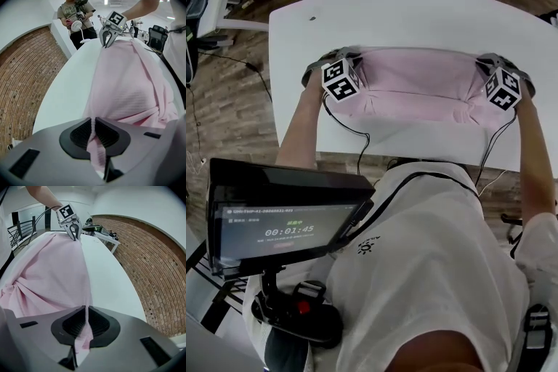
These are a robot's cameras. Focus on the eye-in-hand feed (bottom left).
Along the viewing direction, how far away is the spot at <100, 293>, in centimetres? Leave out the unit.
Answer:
14
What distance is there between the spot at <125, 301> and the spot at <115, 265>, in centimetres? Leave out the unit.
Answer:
19
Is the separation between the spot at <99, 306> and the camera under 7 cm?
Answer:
No.
